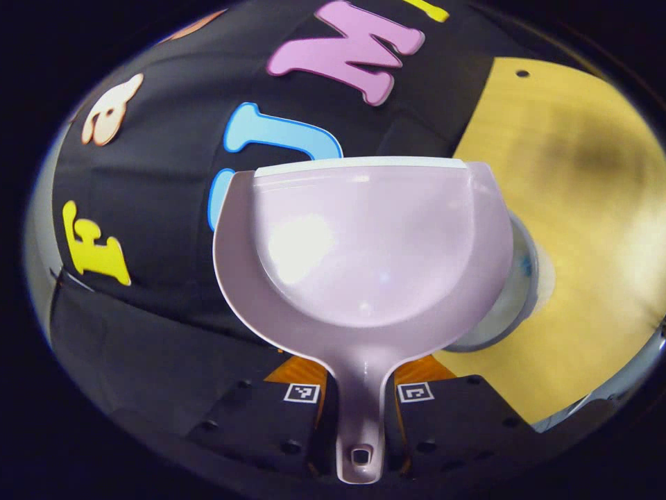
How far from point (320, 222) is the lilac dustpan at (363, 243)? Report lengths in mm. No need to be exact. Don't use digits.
thirty-four millimetres
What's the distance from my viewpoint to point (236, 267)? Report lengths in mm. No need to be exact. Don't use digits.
one hundred thirty-eight millimetres
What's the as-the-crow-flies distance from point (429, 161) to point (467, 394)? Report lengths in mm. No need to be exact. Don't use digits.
one hundred sixty-three millimetres
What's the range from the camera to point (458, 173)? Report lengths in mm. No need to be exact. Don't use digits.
one hundred thirty-seven millimetres
